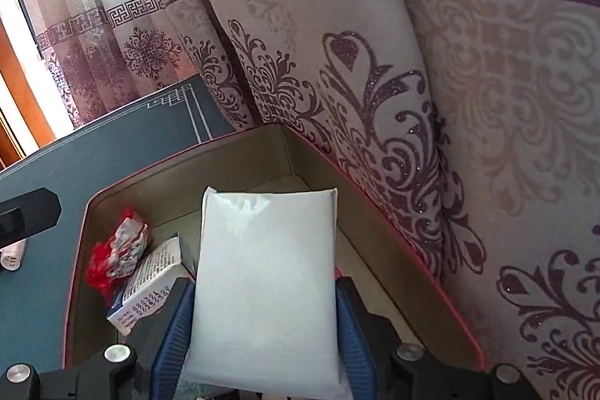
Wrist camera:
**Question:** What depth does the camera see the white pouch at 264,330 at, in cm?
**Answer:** 10 cm

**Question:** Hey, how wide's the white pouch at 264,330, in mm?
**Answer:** 46 mm

